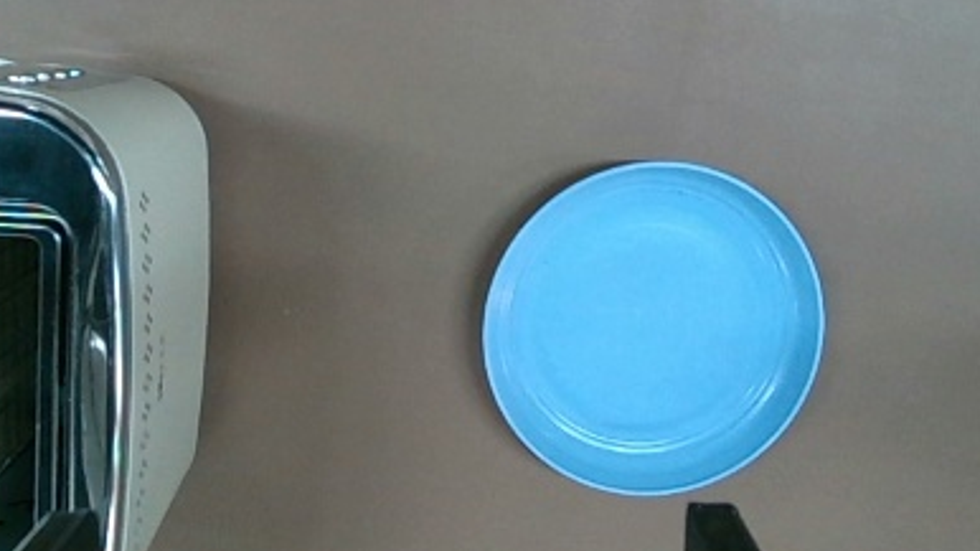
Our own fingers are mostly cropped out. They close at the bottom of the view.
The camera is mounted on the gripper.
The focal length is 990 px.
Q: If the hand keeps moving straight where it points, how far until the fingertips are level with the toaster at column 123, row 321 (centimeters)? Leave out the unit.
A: 22.5
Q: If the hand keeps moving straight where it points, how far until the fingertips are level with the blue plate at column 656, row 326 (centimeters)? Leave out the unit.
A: 41.1
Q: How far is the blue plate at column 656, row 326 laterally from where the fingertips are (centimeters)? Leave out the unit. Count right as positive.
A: +12.4
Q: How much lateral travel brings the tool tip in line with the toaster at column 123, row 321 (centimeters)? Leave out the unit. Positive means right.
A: -12.5
